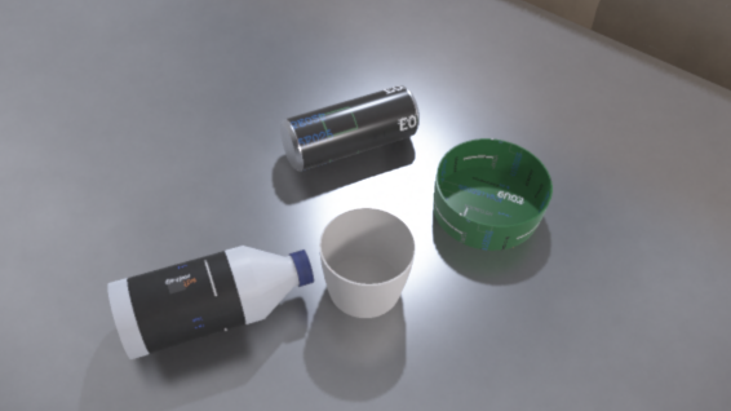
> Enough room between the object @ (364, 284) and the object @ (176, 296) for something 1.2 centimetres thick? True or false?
False
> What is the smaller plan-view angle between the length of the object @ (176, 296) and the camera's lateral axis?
21 degrees
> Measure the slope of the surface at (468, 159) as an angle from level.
86 degrees
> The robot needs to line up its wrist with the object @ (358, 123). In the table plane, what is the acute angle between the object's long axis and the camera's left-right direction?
25 degrees
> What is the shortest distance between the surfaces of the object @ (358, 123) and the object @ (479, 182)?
4.9 centimetres
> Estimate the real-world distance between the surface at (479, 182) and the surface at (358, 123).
13.5 centimetres
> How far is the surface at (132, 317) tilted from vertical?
58 degrees
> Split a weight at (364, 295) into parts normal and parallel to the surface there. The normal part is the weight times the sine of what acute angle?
4 degrees
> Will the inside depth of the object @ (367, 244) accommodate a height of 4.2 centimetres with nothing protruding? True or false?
True
